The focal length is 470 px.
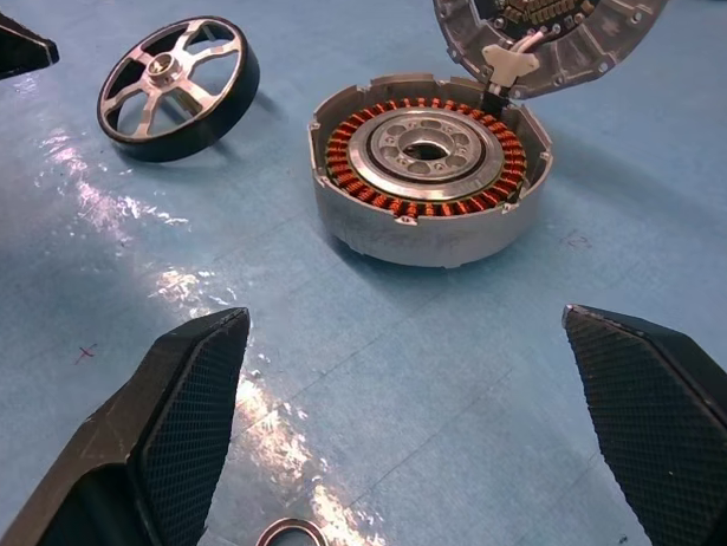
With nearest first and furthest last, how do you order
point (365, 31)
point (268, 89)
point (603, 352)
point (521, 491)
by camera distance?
point (603, 352) → point (521, 491) → point (268, 89) → point (365, 31)

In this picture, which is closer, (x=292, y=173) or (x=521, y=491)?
(x=521, y=491)

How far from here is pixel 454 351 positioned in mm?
160

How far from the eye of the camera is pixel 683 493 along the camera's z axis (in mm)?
66

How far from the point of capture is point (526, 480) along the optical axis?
0.134m

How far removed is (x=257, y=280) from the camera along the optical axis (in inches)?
7.05

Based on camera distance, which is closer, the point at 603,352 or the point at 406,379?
the point at 603,352

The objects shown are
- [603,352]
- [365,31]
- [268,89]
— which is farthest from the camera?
[365,31]

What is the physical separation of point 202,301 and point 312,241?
49 millimetres

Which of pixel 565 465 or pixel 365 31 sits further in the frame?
pixel 365 31

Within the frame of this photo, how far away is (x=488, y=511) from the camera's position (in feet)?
0.422

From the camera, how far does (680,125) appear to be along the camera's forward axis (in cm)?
23.9

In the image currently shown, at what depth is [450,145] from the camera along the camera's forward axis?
18.7 cm

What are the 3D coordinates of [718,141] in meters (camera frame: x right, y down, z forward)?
(0.173, -0.064, 0.230)

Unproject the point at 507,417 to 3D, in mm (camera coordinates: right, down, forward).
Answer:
(44, 44, 145)

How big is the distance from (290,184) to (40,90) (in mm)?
180

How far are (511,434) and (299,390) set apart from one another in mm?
66

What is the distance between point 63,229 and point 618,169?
25.1cm

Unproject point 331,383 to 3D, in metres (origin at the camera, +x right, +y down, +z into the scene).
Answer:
(-0.010, 0.036, 0.152)

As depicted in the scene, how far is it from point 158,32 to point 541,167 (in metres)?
0.208

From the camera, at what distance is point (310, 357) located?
15.8 centimetres

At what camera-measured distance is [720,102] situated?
251 mm
